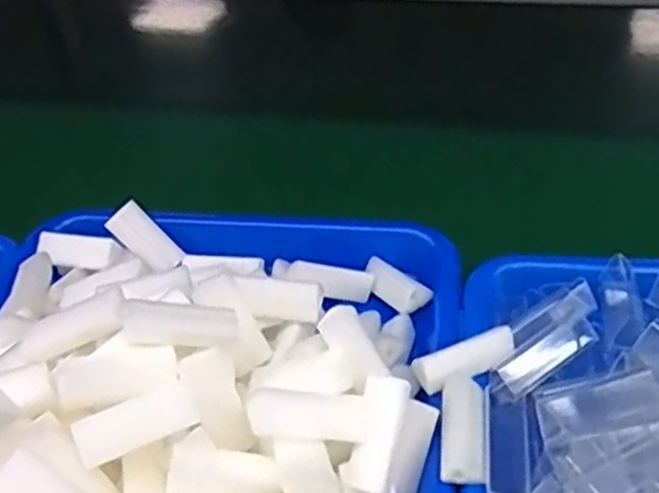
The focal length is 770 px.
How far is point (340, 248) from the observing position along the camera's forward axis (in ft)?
1.475

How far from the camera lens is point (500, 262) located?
1.350ft

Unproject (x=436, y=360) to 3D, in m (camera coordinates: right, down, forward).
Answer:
(0.048, 0.052, 0.349)

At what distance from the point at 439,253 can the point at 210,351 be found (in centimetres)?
14.9

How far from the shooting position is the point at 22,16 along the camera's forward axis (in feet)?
3.478

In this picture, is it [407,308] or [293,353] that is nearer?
[293,353]

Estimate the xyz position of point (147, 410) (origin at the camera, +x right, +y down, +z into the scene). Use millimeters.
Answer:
(-69, 62, 297)

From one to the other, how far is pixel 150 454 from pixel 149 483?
0.012m

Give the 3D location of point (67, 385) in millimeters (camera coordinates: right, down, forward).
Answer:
(-102, 54, 304)

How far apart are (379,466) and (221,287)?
0.108m

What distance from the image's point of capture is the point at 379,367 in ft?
1.055

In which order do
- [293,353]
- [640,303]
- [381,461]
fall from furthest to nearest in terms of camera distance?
[640,303] > [293,353] > [381,461]

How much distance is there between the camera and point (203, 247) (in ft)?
1.485

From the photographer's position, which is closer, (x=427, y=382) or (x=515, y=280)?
(x=427, y=382)

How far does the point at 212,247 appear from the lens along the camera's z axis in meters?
0.453

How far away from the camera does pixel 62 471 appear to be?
284 mm

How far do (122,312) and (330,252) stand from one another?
15.8 centimetres

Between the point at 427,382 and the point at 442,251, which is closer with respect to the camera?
the point at 427,382

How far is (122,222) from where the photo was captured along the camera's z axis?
44.7 cm

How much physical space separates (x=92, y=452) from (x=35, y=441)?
21mm

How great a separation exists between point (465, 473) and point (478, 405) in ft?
0.100

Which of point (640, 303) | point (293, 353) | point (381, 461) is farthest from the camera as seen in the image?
point (640, 303)

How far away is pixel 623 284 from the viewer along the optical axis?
393mm
